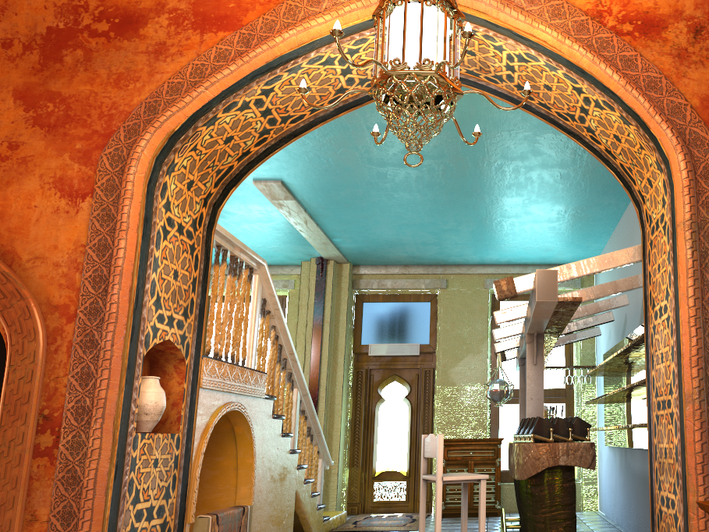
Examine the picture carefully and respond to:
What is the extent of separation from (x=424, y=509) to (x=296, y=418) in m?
2.70

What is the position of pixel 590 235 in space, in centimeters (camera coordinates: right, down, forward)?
(366, -52, 1007)

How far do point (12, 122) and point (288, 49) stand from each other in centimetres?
186

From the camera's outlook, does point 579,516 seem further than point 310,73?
Yes

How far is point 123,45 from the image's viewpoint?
5.24 metres

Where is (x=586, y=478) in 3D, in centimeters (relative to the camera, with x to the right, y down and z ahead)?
(401, 372, 1088)

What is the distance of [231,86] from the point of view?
512 centimetres

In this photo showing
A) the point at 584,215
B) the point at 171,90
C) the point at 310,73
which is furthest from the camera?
the point at 584,215

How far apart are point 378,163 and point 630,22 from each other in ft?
12.7

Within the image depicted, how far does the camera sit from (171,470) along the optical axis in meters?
5.26

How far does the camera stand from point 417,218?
982 cm

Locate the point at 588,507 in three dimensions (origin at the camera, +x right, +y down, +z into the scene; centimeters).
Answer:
(402, 420, 1075)

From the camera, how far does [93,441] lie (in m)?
4.46

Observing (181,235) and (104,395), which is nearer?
(104,395)

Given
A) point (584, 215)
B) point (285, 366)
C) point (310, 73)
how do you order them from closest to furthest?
point (310, 73) → point (285, 366) → point (584, 215)

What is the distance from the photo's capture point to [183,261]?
216 inches

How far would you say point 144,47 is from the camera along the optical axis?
5.21m

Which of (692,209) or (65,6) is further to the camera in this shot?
(65,6)

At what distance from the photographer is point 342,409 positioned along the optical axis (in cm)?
1185

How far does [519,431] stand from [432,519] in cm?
550

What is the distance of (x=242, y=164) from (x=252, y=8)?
1.27 meters

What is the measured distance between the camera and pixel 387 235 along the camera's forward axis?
10.7m

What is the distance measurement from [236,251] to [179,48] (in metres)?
2.05
